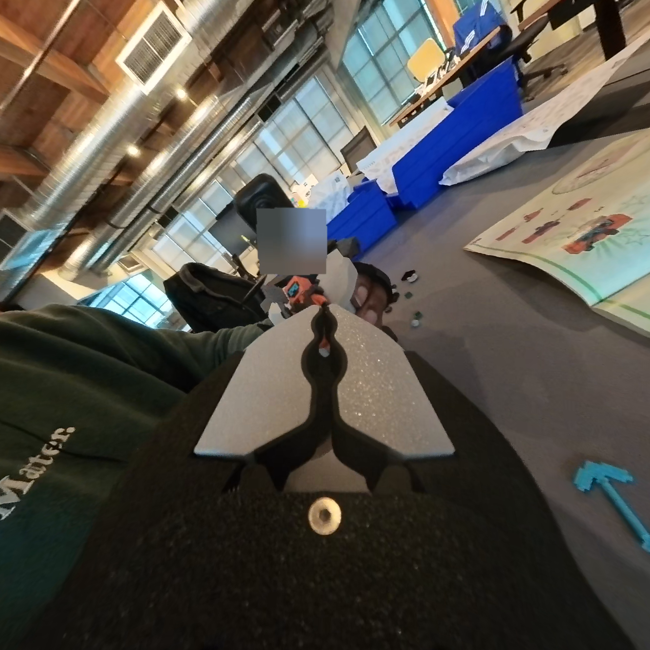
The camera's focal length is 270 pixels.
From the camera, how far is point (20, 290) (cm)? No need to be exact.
429
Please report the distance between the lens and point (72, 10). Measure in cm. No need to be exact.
205
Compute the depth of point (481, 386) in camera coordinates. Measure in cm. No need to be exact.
20
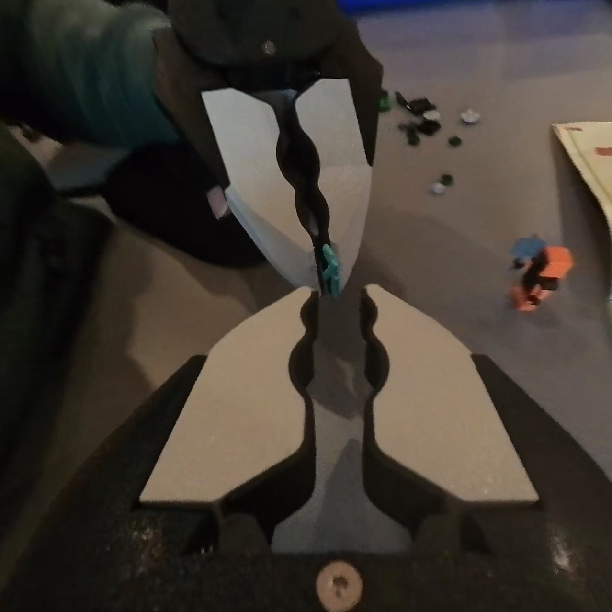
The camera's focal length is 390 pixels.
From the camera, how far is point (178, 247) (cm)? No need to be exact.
30
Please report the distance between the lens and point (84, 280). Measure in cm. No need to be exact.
30
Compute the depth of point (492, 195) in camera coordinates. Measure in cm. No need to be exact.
28
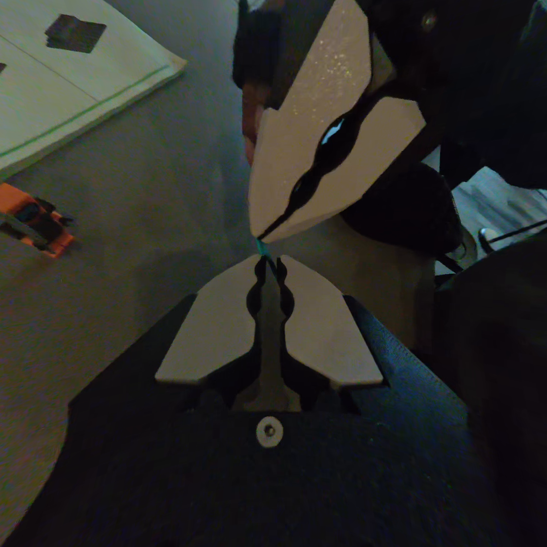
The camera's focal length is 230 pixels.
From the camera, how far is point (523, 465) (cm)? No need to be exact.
15
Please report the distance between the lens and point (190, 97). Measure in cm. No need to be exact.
21
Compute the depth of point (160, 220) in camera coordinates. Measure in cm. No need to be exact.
17
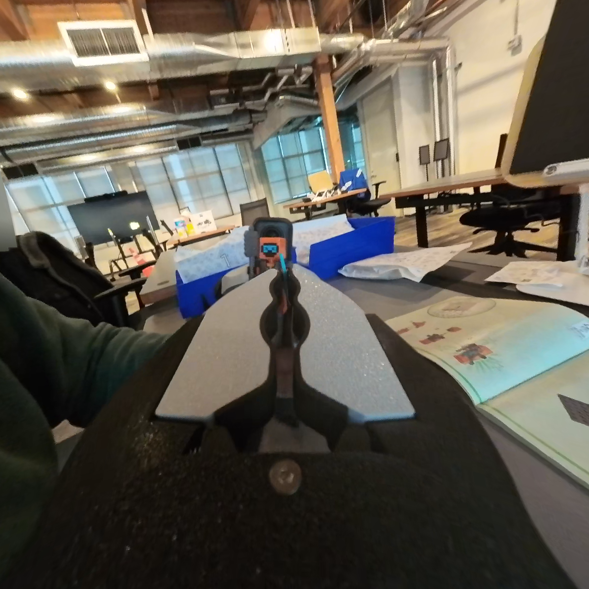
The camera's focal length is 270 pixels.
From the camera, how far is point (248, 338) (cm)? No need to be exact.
8
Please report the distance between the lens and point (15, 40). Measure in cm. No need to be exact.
259
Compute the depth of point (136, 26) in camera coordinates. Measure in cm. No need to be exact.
257
